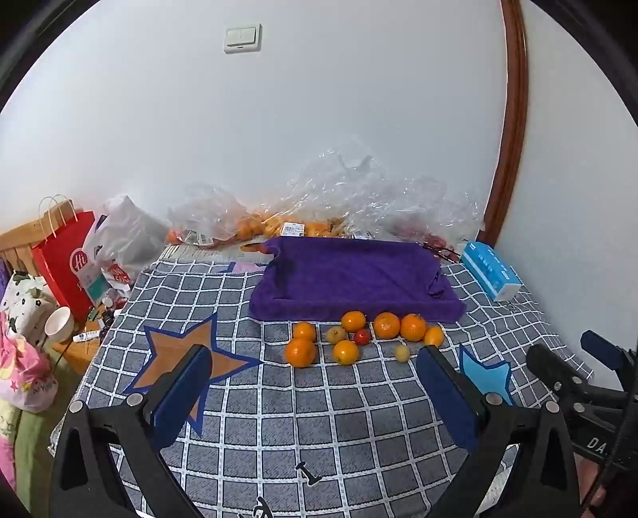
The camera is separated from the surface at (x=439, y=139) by 54.2 centimetres.
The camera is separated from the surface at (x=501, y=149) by 53.6 centimetres.
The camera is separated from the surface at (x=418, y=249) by 52.8 centimetres.
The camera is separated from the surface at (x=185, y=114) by 45.6 centimetres.
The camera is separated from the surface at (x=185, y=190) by 41.9 centimetres.
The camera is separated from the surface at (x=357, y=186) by 55.5 centimetres.
